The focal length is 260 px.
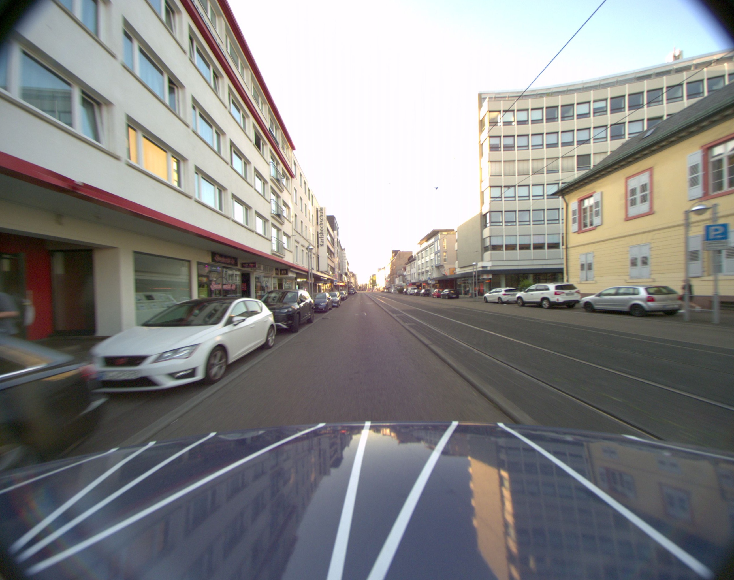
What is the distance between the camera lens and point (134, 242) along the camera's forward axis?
303 inches

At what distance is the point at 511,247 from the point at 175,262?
131 ft

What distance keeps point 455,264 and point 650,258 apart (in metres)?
39.1

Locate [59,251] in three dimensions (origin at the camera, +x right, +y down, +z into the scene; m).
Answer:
(-8.45, -1.13, 7.06)

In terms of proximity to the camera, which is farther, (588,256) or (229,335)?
(588,256)

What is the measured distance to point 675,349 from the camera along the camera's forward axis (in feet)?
20.0

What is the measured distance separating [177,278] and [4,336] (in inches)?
250

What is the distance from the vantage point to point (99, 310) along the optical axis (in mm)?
7131

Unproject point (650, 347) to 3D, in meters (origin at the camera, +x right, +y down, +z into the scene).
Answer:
(6.95, 1.33, 6.36)

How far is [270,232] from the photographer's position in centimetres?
1911

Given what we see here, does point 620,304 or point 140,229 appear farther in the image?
point 620,304

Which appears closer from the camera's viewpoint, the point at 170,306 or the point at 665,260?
the point at 170,306

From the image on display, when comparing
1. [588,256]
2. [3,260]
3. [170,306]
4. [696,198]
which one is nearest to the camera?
[3,260]

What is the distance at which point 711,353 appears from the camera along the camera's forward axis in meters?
5.70

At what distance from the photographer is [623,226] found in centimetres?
1600

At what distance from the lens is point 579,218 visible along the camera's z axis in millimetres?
19189

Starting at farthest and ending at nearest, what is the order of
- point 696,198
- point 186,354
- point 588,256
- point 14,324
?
1. point 588,256
2. point 696,198
3. point 14,324
4. point 186,354

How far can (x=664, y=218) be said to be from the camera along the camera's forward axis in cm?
1383

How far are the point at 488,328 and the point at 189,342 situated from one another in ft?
29.7

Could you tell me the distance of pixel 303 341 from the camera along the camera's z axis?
8771mm

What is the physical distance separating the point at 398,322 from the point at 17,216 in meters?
11.2

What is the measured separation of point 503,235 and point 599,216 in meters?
15.8

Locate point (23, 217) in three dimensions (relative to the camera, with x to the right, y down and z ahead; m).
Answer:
(-6.91, -1.51, 5.16)
